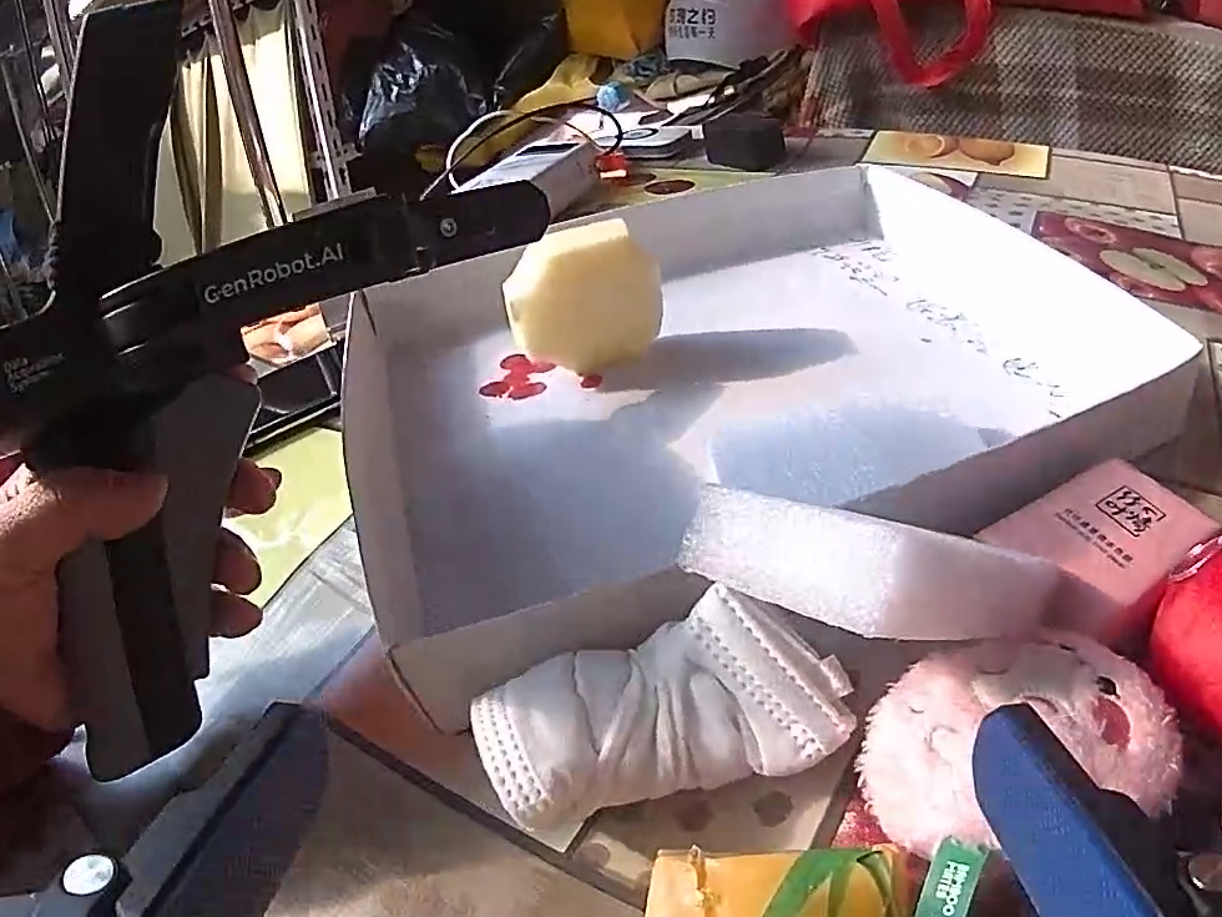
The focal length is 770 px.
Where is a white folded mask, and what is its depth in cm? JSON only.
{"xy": [662, 726], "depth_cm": 16.6}
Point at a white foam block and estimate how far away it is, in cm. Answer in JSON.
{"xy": [862, 558], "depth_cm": 14.3}
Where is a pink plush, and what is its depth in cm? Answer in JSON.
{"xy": [944, 746], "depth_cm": 13.7}
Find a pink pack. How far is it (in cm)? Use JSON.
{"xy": [1099, 533], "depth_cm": 18.8}
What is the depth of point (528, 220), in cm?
20.1
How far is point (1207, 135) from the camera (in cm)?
52.7
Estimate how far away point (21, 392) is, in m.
0.13
